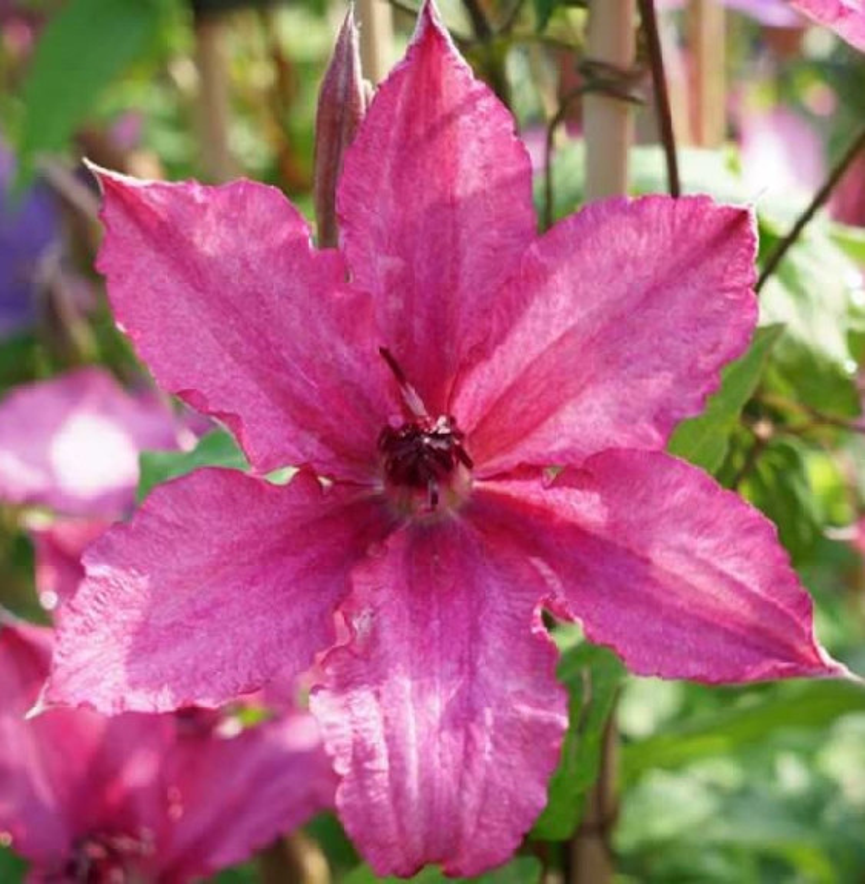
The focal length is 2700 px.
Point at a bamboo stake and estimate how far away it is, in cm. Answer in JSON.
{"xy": [212, 99], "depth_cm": 81.5}
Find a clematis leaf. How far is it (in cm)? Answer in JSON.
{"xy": [581, 737], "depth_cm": 51.8}
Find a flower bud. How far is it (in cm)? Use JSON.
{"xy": [338, 126], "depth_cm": 48.3}
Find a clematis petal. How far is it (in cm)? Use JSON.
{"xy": [669, 568], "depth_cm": 45.6}
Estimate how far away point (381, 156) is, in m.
0.46
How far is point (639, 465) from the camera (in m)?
0.46
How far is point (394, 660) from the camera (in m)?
0.46
